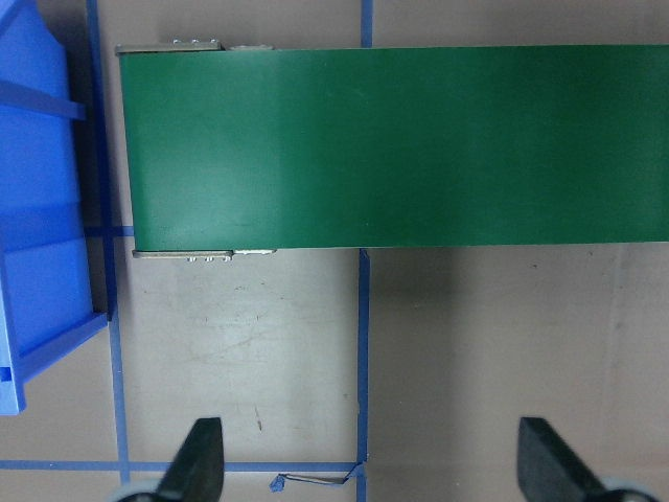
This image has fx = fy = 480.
Please report the distance between the lens and the spot at 515,252. ~45.6 cm
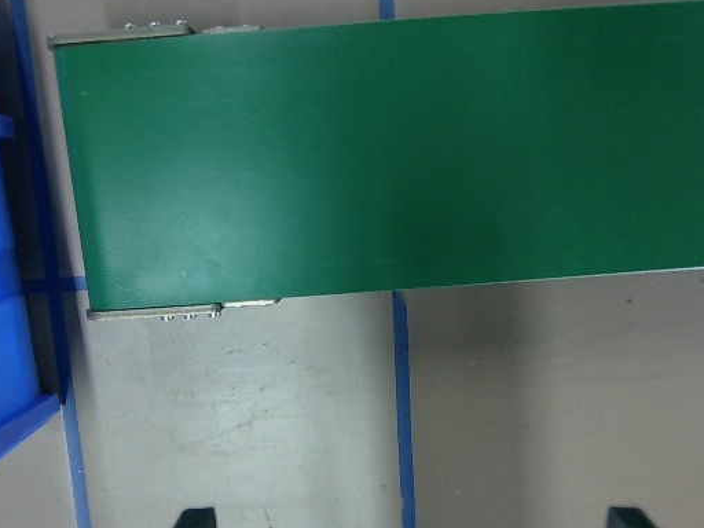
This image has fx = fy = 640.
Please report the distance between the lens and the spot at 634,172. ~36.5 cm
